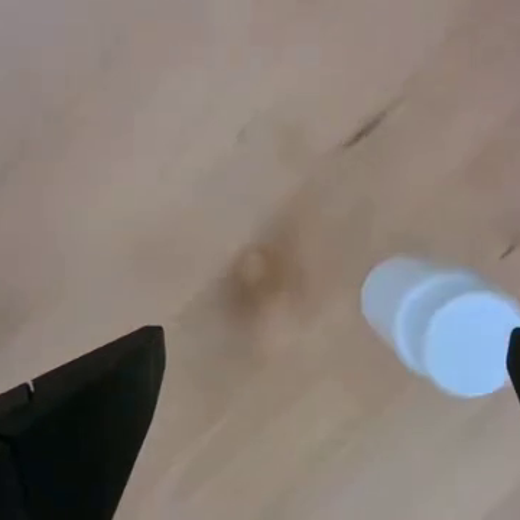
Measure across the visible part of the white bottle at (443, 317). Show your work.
Physical span ≈ 4.1 cm
Opposite edges: (411, 371), (471, 273)
Span in pixels = √((471 − 411)² + (371 − 273)²) = 115 px
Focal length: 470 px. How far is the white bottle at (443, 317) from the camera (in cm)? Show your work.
Depth = focal length × physical span / span in pixels = 470 × 4.1 / 115 = 16.8 cm
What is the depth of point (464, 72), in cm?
20.7
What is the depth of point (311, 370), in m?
0.22
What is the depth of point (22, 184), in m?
0.20
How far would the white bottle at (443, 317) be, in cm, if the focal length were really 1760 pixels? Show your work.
Depth = focal length × physical span / span in pixels = 1760 × 4.1 / 115 = 62.7 cm
